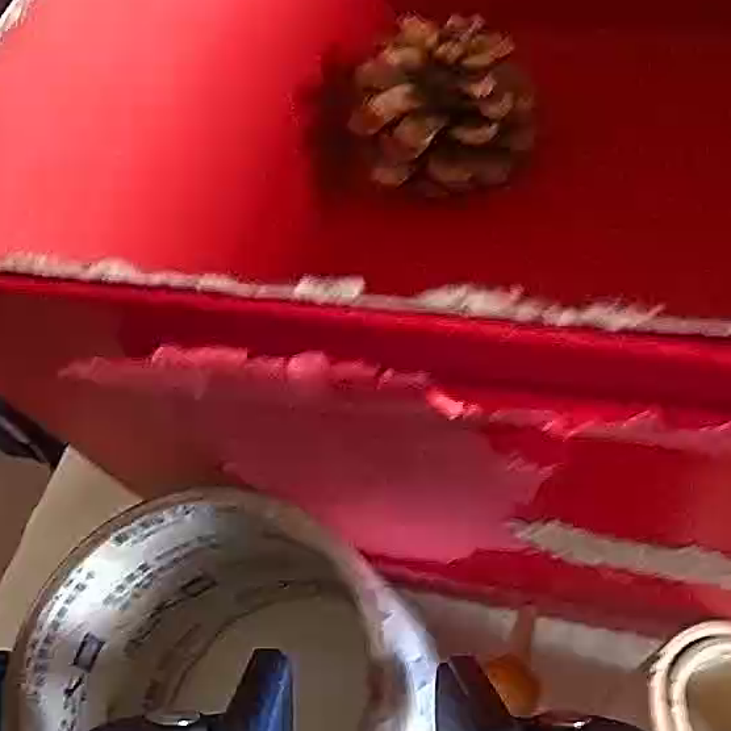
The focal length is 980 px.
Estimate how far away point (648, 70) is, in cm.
27.8
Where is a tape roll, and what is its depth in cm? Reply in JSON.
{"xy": [162, 602], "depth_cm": 19.8}
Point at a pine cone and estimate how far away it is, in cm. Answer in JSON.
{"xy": [439, 97], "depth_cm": 25.7}
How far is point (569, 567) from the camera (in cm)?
17.2
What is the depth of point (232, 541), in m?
0.192
